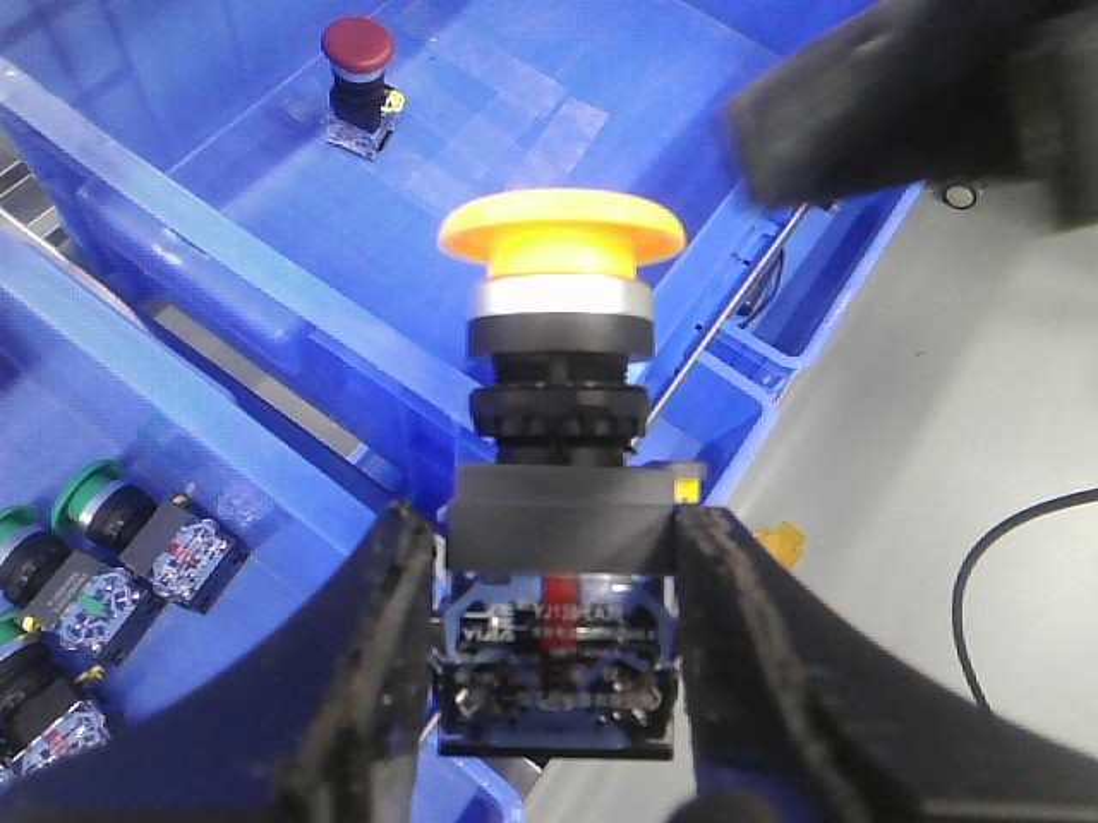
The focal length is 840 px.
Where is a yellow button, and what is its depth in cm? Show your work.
Position in the image: (536, 230)
Opposite edges: (440, 231), (685, 235)
Span in pixels = sqrt((685 - 440)^2 + (235 - 231)^2) = 245 px
Real span ≈ 3.6 cm
Depth = focal length * real span / span in pixels = 840 * 3.6 / 245 = 12.3 cm
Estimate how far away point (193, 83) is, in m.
0.479
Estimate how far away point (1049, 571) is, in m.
1.313
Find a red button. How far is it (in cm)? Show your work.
Position in the image: (355, 43)
Opposite edges: (323, 45), (393, 45)
Span in pixels = 393 - 323 = 70 px
Real span ≈ 3.7 cm
Depth = focal length * real span / span in pixels = 840 * 3.7 / 70 = 44.4 cm
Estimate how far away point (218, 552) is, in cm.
37.0
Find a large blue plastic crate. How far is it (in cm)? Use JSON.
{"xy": [165, 119], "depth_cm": 47.6}
